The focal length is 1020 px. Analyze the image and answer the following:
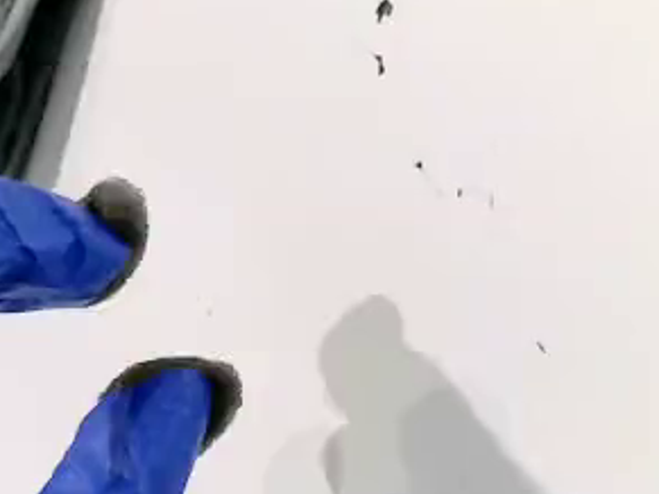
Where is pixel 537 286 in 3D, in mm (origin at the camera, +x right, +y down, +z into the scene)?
(26, 5, 131)

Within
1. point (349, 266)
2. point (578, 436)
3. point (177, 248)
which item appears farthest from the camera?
point (177, 248)

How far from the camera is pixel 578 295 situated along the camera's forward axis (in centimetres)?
12.6

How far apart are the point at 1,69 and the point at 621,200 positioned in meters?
0.201

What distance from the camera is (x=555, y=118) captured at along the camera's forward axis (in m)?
0.133

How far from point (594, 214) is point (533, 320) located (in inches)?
0.61

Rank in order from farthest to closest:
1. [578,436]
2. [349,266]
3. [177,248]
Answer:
[177,248] → [349,266] → [578,436]

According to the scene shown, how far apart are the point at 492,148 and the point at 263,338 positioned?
0.191ft

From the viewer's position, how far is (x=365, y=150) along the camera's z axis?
0.534 feet

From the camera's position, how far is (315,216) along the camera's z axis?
0.171 meters

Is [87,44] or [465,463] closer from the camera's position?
[465,463]

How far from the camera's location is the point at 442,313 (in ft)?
0.471

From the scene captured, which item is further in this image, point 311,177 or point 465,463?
point 311,177

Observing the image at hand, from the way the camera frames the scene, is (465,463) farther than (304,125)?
No

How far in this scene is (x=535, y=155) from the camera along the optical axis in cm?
13.5

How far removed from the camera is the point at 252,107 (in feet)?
0.624

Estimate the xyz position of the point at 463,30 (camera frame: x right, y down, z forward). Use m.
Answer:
(0.019, -0.031, 0.149)

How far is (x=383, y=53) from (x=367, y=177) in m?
0.020

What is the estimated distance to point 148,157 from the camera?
222mm

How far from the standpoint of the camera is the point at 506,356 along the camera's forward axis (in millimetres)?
133

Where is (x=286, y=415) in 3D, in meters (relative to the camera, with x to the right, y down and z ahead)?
(-0.007, 0.028, 0.170)

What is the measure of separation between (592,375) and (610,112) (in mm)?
32

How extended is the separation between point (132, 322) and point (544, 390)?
0.371 ft
